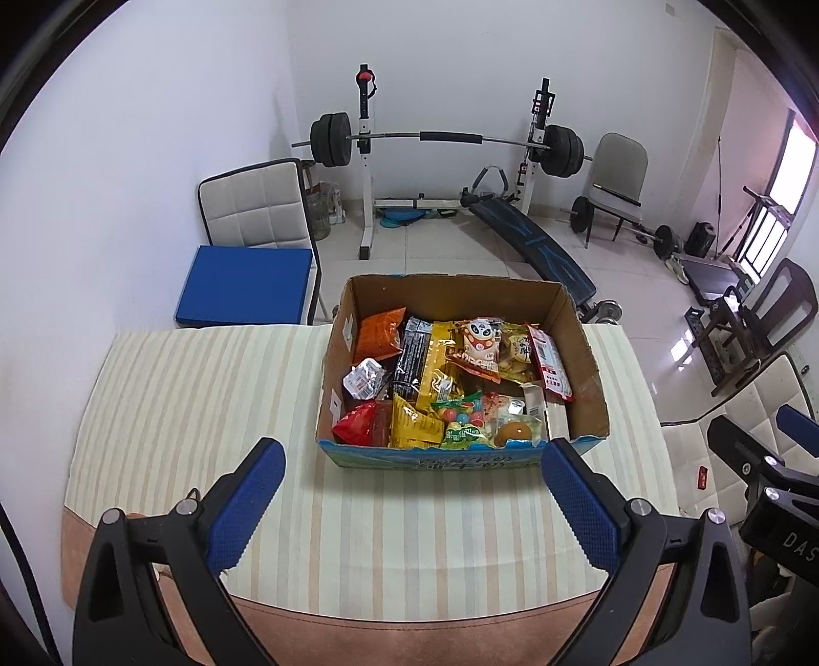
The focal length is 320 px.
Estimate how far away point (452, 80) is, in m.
1.382
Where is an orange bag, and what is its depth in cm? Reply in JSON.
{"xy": [379, 335], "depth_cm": 43.6}
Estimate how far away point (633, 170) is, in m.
1.440
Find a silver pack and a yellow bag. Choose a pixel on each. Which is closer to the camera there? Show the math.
Silver pack: at (366, 379), depth: about 41.5 cm
Yellow bag: at (412, 423), depth: about 35.1 cm
Depths: 35.1 < 41.5
Closer: yellow bag
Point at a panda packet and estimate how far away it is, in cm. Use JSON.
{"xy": [480, 348], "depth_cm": 40.9}
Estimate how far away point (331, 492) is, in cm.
35.9
